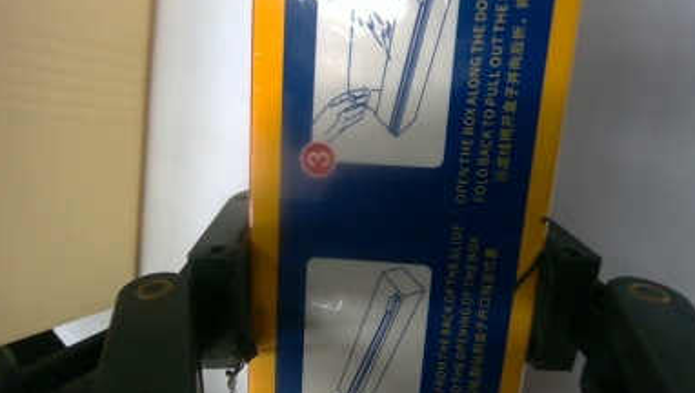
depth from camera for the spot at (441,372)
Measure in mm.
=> About 82 millimetres.
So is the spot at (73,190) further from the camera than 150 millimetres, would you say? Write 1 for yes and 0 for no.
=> 1
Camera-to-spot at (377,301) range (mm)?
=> About 80 millimetres.
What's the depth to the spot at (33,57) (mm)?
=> The spot at (33,57) sits about 205 millimetres away.
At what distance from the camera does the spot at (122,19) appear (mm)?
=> I'd say 244 millimetres.
